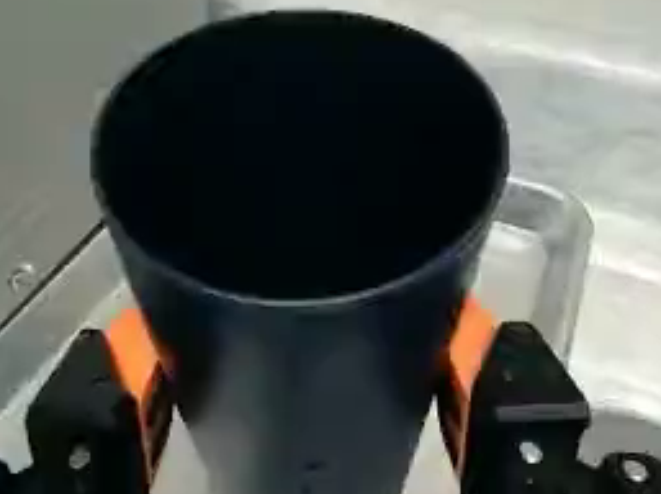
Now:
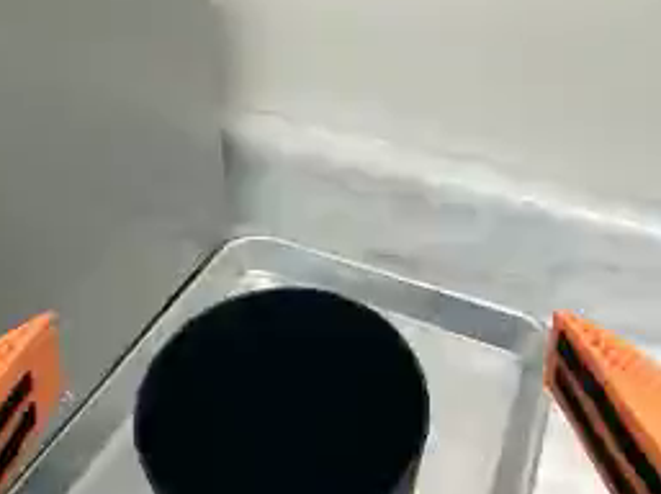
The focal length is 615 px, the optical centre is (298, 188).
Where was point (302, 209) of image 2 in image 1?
hidden
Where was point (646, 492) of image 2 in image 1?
on the gripper
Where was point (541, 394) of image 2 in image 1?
[572, 273]
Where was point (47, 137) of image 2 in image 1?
out of view
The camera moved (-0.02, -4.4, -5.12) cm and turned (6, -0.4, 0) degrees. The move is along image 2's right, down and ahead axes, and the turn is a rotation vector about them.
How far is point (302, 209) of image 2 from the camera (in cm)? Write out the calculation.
In image 1: hidden, so can't triangulate
Estimated depth ~ 46.2 cm
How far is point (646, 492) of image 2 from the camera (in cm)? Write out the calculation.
In image 1: it moves with the camera, so can't triangulate
Estimated depth ~ 12.6 cm
